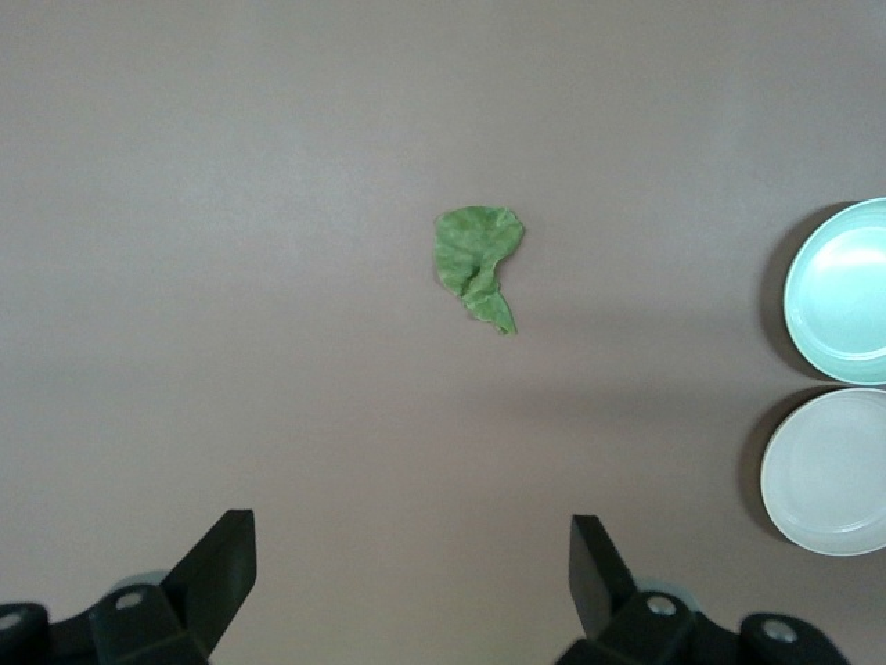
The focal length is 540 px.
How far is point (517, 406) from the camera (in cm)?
61.6
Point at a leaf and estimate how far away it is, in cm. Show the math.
Pixel: (478, 236)
Opposite edges: (473, 313), (481, 207)
Size in pixels = sqrt((481 - 473)^2 + (313 - 207)^2) = 106 px
Actual size: about 11.6 cm
Distance from the camera = focal length * actual size / size in pixels = 540 * 11.6 / 106 = 59.1 cm
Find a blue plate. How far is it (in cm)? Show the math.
Pixel: (835, 290)
Opposite edges: (834, 216), (834, 377)
Size in pixels = 377 - 216 = 161 px
Actual size: about 17.1 cm
Distance from the camera = focal length * actual size / size in pixels = 540 * 17.1 / 161 = 57.4 cm
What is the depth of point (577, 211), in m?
0.58
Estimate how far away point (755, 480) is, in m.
0.62
